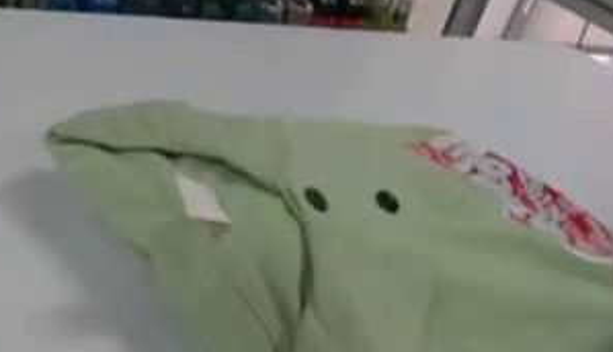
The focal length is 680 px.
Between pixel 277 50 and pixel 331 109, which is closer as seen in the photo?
pixel 331 109

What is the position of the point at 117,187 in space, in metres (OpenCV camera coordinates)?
(-0.089, 0.005, 0.313)

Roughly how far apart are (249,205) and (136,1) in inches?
41.57

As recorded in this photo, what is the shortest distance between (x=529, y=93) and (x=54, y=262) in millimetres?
501

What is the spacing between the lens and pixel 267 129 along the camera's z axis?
371mm

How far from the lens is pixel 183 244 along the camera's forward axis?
0.947 feet

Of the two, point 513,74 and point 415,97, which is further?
point 513,74

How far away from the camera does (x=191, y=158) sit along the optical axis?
34.0cm

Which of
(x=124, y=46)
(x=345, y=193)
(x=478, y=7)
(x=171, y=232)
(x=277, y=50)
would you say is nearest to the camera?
(x=171, y=232)

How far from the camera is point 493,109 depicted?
0.598 metres

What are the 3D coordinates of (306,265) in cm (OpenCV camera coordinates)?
(-0.1, 3.9, 29.2)

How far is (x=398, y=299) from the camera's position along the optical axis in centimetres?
29.3

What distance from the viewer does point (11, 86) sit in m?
0.399

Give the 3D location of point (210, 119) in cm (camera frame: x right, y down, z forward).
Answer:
(-5.2, -3.0, 36.0)

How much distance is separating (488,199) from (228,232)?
0.538 feet

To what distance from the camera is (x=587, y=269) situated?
356 mm

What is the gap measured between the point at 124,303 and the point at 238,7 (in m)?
1.181

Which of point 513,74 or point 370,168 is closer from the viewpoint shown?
point 370,168

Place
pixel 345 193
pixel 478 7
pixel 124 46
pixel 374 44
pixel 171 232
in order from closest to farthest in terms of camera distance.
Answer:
pixel 171 232 → pixel 345 193 → pixel 124 46 → pixel 374 44 → pixel 478 7

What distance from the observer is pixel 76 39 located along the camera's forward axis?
0.476 metres

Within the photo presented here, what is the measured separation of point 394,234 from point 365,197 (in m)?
0.028

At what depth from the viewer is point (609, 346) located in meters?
0.363

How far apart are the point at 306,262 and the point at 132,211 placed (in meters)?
0.084
